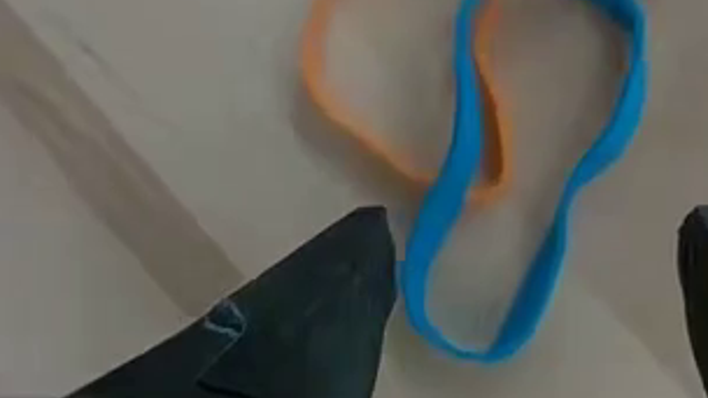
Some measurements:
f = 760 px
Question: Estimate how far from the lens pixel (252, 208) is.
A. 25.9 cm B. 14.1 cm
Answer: B

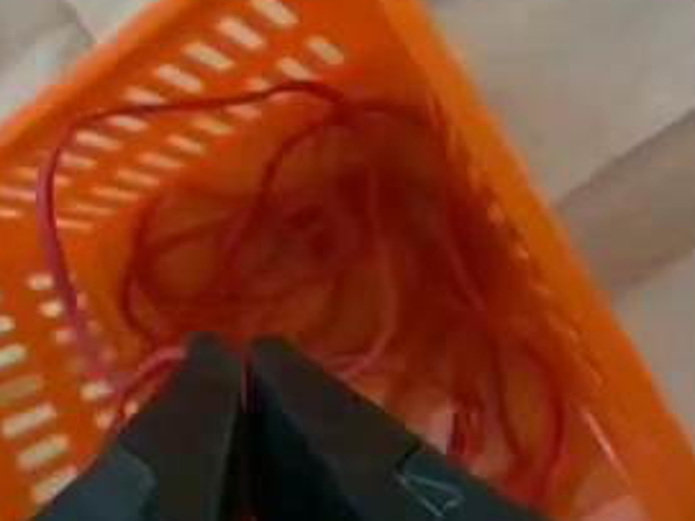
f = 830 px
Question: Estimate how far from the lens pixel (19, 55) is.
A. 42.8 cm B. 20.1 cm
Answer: B

